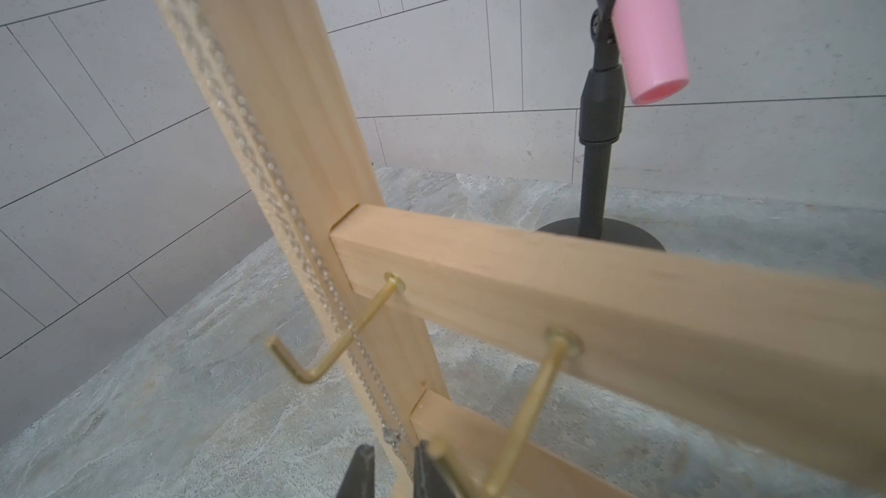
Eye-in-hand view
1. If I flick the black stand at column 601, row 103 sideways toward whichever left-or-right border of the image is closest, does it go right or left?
Right
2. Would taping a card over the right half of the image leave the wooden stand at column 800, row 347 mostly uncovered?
No
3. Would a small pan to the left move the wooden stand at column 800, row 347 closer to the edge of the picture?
Yes
